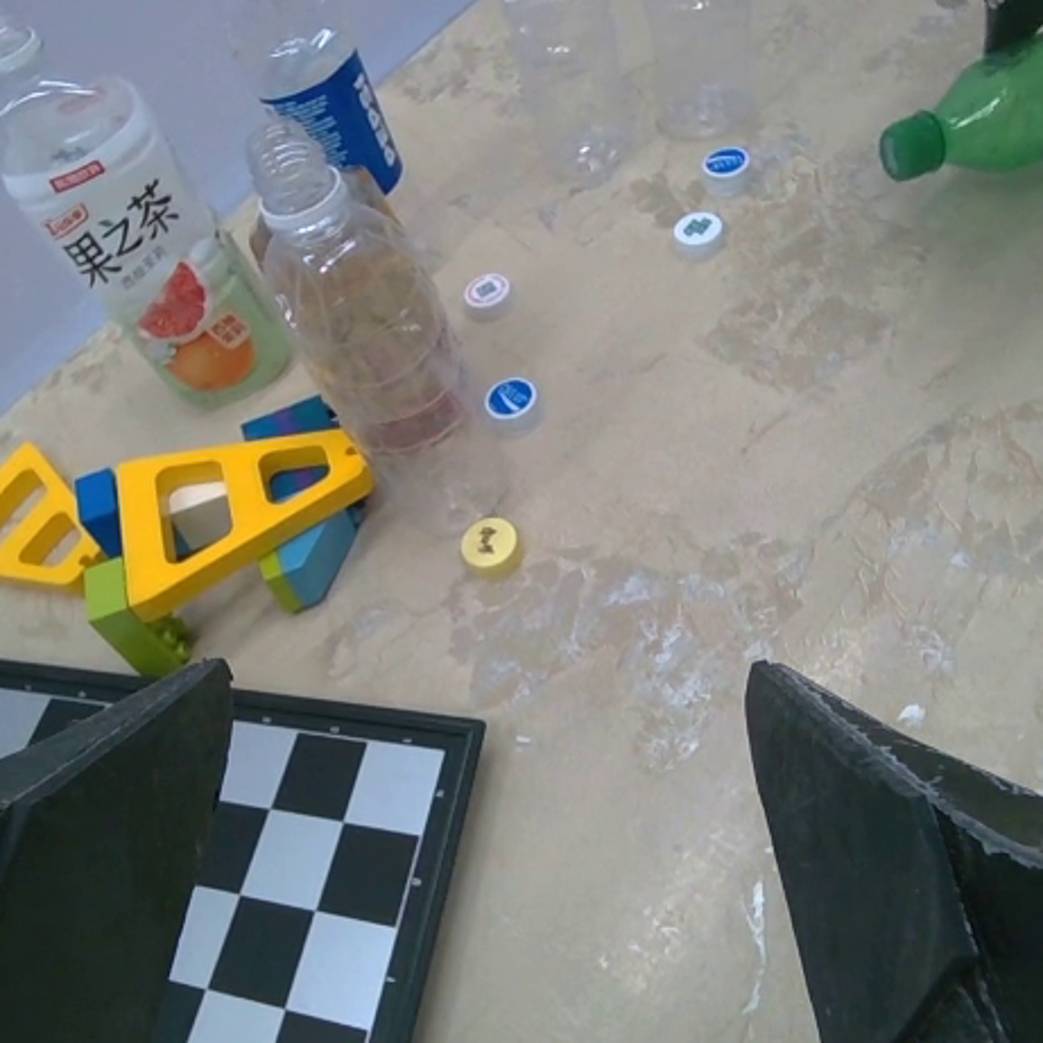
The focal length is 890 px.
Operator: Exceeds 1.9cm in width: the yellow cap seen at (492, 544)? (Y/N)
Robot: Y
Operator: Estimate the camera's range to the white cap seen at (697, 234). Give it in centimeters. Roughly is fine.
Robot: 53cm
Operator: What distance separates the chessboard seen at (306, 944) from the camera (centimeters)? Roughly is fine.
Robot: 34cm
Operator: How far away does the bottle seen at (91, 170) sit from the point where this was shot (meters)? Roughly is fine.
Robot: 0.42m
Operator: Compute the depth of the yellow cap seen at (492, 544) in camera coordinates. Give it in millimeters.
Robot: 436mm
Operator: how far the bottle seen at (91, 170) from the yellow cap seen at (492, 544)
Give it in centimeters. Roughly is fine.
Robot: 27cm
